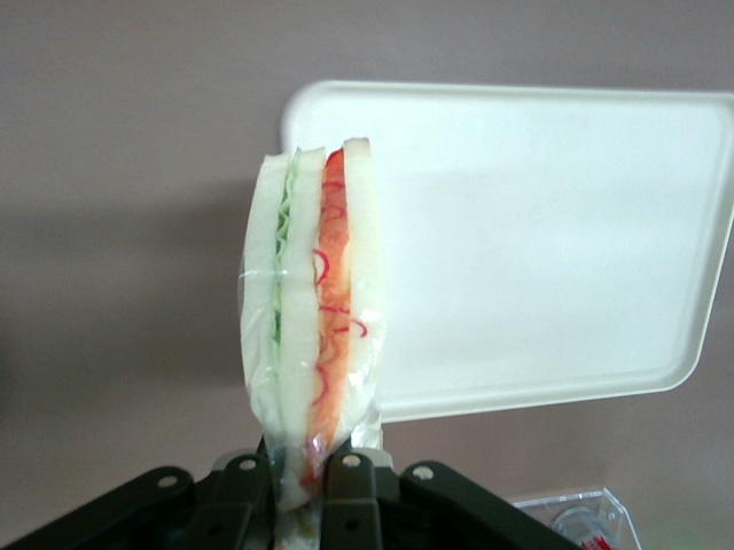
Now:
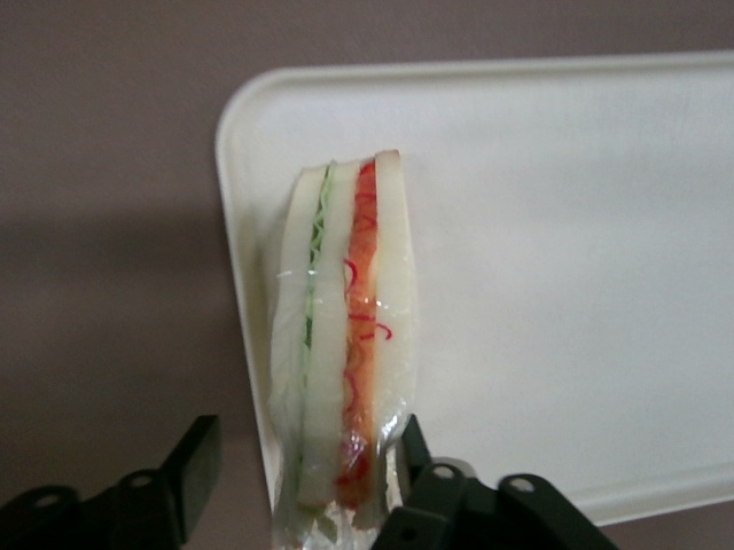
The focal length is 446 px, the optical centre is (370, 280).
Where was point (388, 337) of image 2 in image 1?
moved
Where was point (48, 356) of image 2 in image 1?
[155, 259]
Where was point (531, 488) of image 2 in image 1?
on the gripper
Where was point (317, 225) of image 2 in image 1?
moved
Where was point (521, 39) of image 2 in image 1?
[482, 71]
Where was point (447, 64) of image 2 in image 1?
[433, 84]
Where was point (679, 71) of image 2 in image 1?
[585, 100]
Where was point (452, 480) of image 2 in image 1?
on the gripper
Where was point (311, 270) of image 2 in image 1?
moved
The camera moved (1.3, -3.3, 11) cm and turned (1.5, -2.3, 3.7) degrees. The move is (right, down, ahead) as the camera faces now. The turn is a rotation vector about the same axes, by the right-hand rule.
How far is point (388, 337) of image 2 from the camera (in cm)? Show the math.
In image 1: it moved, so can't triangulate
Depth ~ 13.8 cm
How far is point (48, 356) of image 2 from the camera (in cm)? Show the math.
In image 1: (155, 259)
Lens distortion: small
Corrected for the turn = (155, 259) rotated by (-1.5, 2.3, -3.7) degrees = (176, 284)
Disparity in x = 176 - 48 = 128 px
Pixels from centre = 176 - 370 = -194 px
Depth = (focal length * move right - pixels from centre * move ahead) / disparity = (446 * 1.3 - (-194) * 11) / 128 = (579.8 - (-2134)) / 128 = 2713.8 / 128 = 21.2 cm
